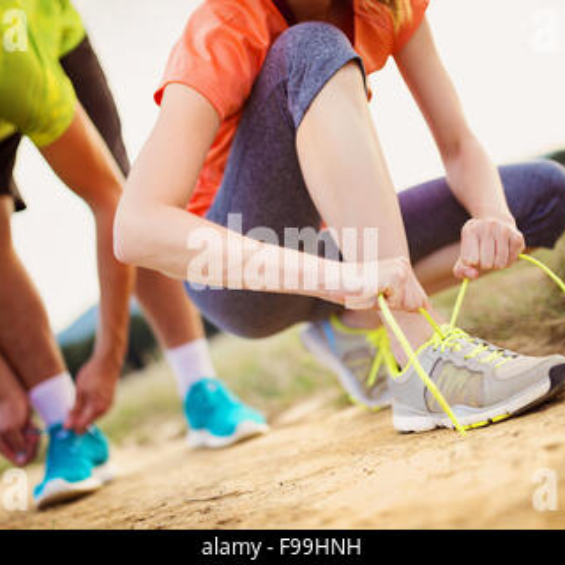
Q: Could a parallel gripper set to 0.05 meters close around the blue running shoe near column 73, row 465? (Y/N)
A: N.
Q: between the gray running shoe near column 474, row 384 and the blue running shoe near column 73, row 465 which is further from camera
Answer in a sentence.
A: The blue running shoe, it's more distant.
Q: Camera distance of the gray leggings? A rough figure will do. Tell me briefly.
A: 1.3 meters.
